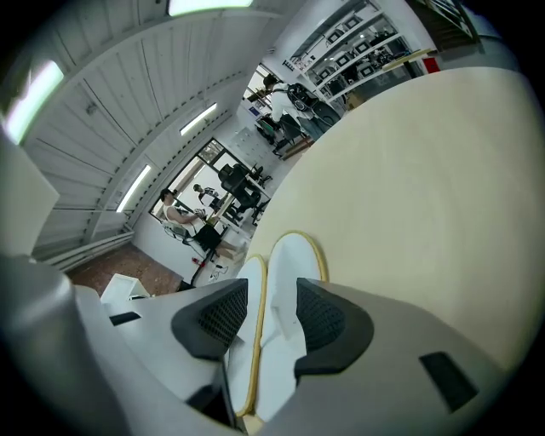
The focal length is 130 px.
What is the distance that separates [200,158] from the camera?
13.608 ft

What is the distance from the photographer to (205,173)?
4.325 metres

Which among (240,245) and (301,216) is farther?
(240,245)

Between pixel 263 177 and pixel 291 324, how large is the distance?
4.617m

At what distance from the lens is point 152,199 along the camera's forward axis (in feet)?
11.324

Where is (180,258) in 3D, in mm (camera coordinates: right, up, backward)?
(-3114, -1460, -3777)

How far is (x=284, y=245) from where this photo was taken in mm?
245

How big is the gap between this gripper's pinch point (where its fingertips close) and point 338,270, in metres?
0.101

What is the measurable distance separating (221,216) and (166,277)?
3.072 m

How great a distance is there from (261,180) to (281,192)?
3.980 metres

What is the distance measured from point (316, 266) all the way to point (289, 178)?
0.371 m

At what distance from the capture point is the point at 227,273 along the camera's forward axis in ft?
7.279

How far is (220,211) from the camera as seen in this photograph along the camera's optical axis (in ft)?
7.186

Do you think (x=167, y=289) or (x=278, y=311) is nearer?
(x=278, y=311)

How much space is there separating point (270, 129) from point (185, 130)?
339.7cm

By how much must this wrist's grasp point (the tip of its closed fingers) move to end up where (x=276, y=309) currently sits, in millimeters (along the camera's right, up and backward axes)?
(15, -89, -63)

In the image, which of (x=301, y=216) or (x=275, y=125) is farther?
(x=275, y=125)

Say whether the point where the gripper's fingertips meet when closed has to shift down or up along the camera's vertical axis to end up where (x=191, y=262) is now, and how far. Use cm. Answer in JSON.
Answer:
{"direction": "down", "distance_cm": 157.2}

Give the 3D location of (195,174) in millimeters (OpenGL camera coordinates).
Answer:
(-2732, 1523, -4167)

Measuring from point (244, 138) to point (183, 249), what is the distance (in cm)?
455.2

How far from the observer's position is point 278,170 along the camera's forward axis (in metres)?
4.142

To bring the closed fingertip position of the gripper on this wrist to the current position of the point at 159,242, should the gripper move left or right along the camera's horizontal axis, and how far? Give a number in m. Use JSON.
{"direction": "left", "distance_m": 3.742}

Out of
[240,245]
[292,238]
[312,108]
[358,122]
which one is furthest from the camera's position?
[240,245]

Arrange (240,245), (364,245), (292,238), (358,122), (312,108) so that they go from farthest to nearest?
1. (240,245)
2. (312,108)
3. (358,122)
4. (292,238)
5. (364,245)

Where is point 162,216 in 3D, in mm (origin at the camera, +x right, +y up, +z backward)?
(-3749, -24, -3678)

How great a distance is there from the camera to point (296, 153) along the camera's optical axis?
3.840 m

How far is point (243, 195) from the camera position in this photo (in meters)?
2.244
